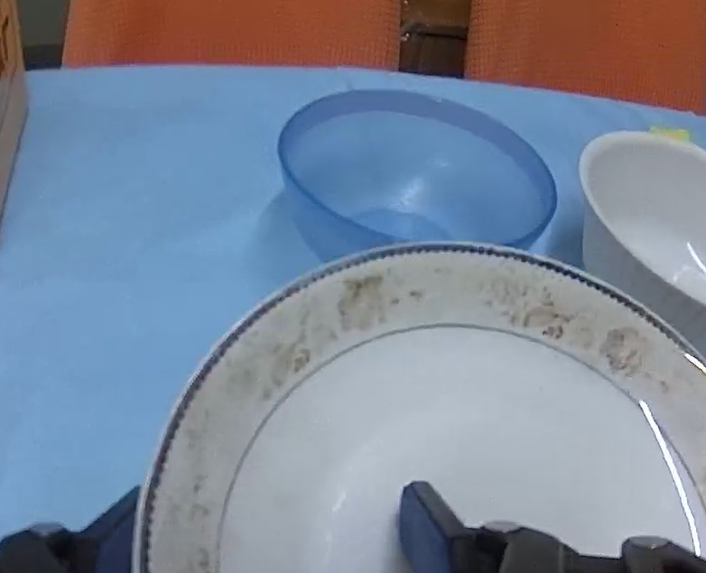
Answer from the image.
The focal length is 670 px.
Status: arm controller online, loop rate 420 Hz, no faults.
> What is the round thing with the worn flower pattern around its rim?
A white plate
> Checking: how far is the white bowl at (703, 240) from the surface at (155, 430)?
0.242m
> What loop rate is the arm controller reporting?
The arm controller reports a loop rate of 420 Hz.
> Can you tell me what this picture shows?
A gripper is at a white plate with a faded floral rim, with a blue bowl and a white bowl behind it on a light blue table.
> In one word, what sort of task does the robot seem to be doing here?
Grasping
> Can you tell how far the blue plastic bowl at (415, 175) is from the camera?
0.280m
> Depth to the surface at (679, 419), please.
0.168m
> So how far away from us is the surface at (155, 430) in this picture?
0.188m
